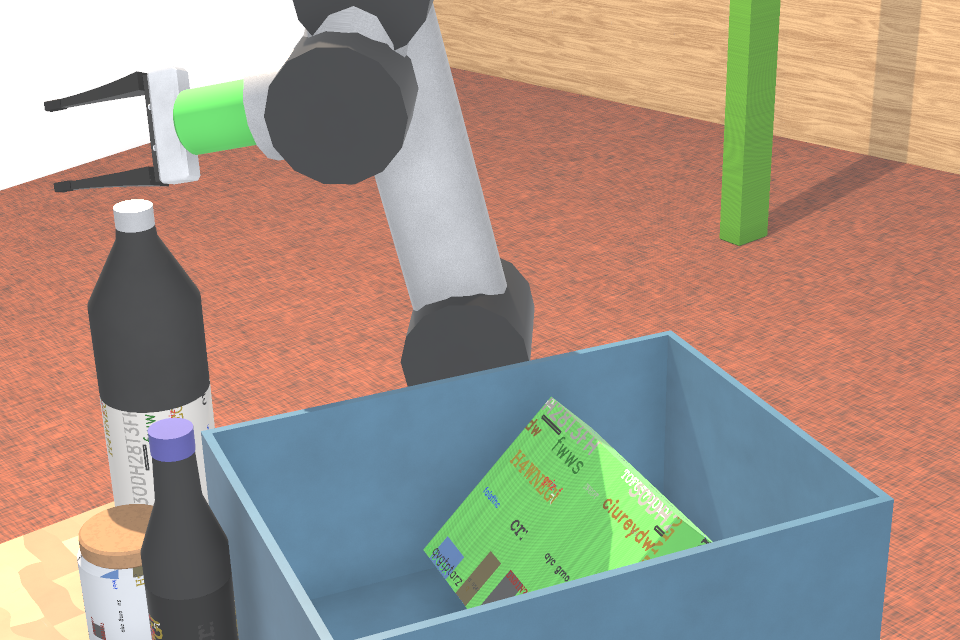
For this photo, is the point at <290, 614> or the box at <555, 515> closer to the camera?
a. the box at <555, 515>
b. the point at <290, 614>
b. the point at <290, 614>
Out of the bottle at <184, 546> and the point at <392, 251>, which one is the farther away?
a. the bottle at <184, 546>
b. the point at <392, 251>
b. the point at <392, 251>
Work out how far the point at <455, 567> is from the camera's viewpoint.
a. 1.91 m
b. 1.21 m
b. 1.21 m
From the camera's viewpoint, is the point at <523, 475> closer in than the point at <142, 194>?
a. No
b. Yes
b. Yes
